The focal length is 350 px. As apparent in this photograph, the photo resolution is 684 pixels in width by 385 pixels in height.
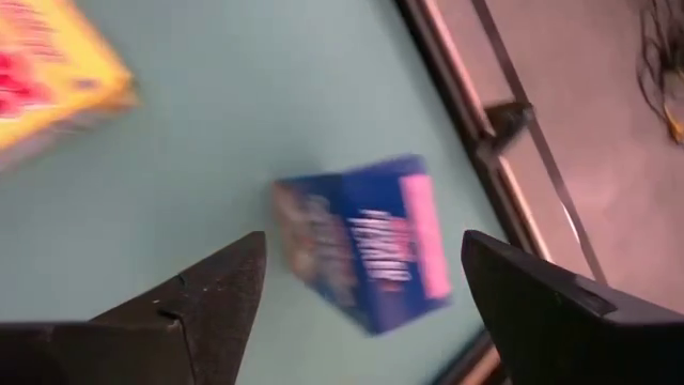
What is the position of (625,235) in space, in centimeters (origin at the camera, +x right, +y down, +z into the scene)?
(149.8, 21.8, 180.1)

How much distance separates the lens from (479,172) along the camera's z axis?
1.054ft

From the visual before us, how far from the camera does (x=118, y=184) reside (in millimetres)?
211

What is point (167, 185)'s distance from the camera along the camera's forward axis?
222 mm

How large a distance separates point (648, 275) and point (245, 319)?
8.260 feet

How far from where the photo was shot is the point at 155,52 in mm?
220

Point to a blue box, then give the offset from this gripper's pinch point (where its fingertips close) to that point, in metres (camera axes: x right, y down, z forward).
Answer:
[369,242], offset (0.001, 0.001, 0.031)

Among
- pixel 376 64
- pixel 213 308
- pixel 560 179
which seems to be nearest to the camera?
pixel 213 308

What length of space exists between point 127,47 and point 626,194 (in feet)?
7.49

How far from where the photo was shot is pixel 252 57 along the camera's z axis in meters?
0.24

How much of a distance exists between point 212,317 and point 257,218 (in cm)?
17.8

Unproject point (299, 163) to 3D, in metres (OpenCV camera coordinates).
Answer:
(-0.030, -0.023, 0.258)

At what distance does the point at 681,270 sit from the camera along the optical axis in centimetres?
202.3

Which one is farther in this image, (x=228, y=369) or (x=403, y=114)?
(x=403, y=114)

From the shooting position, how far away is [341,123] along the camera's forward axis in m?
0.27

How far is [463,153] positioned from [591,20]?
6.493 feet

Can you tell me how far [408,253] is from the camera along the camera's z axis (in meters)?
0.15

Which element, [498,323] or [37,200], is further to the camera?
[37,200]
